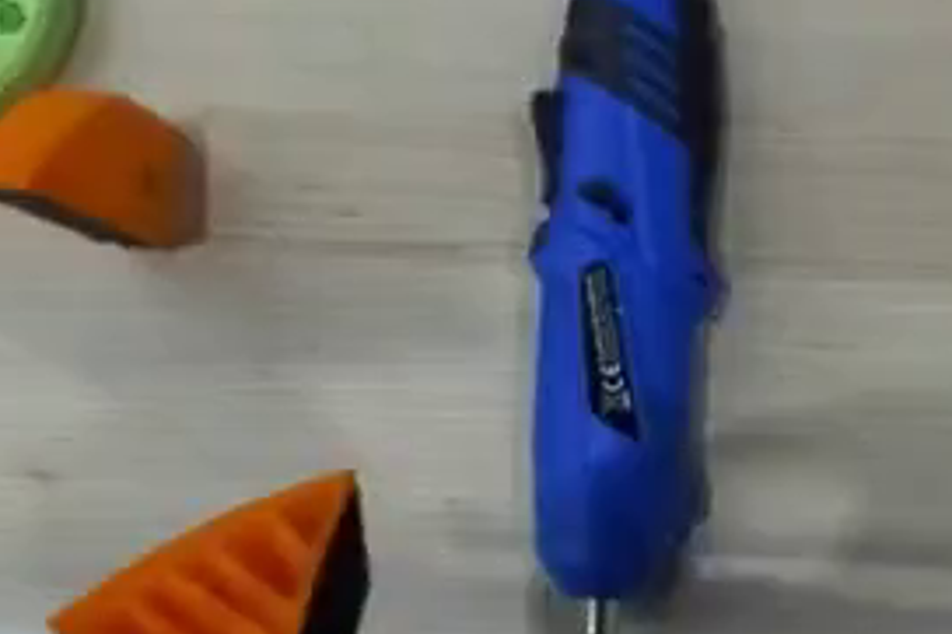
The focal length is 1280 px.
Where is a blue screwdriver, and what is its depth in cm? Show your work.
Location: (628, 117)
Edge pixels: (540, 292), (719, 292)
Size in the image = 719 - 540 = 179 px
Real size ~ 5.2 cm
Distance = focal length * real size / size in the image = 1280 * 5.2 / 179 = 37.2 cm
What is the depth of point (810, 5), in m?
0.404
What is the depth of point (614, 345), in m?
0.361
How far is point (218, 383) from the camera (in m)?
0.409
